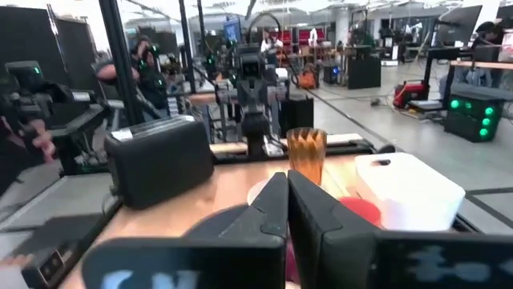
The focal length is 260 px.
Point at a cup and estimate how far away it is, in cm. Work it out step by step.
Position in the image: (307, 140)
Opposite edges: (288, 156), (325, 156)
Size in the image = 325 - 288 = 37 px
Physical size ≈ 8.5 cm
Distance = focal length * physical size / size in the image = 260 * 8.5 / 37 = 59.7 cm
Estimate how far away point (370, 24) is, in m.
4.976
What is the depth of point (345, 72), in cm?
539.9
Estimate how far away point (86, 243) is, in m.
0.528
